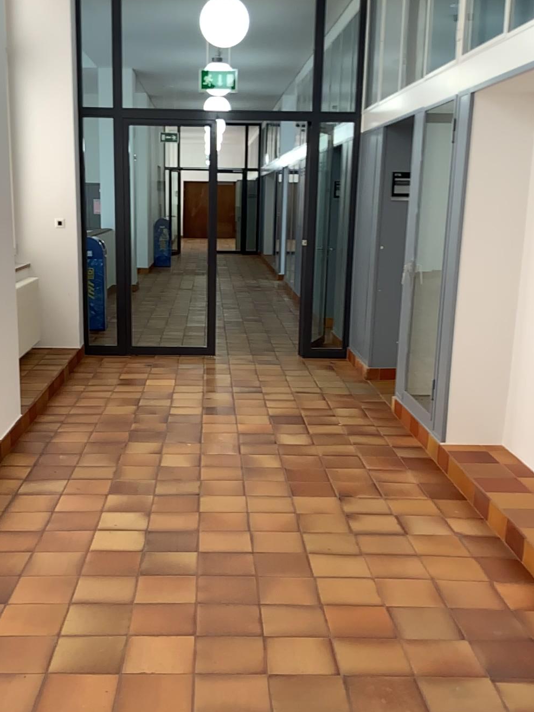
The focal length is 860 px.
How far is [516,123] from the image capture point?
4.85m

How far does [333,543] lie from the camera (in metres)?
4.00

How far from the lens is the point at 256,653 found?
3001 mm

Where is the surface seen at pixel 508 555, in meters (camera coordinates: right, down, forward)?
(1.08, 0.89, 3.89)

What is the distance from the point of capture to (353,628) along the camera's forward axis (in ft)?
10.5

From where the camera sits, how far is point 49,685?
273 centimetres

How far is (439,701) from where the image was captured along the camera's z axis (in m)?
2.76

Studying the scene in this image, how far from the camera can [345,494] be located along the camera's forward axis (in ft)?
15.2

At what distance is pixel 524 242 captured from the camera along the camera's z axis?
4.97m

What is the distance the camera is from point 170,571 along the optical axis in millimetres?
3629

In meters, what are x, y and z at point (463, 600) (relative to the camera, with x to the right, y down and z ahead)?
(0.79, 0.98, 3.47)
